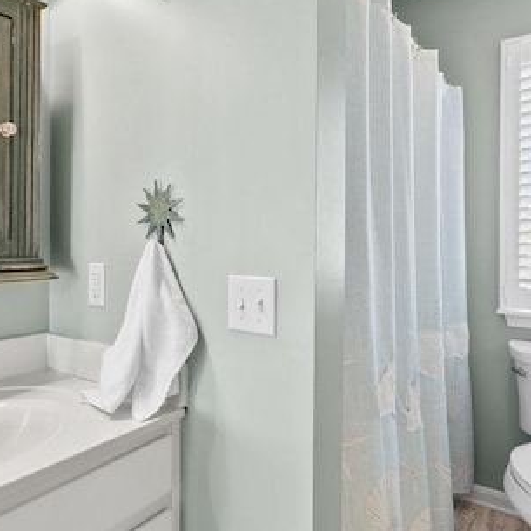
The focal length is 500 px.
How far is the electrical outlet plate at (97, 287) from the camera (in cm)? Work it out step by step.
Edge pixels: (96, 262), (96, 307)
True size ≈ 12.1 cm
Size in pixels = 307 - 262 = 45 px
Depth = focal length * true size / size in pixels = 500 * 12.1 / 45 = 134.4 cm
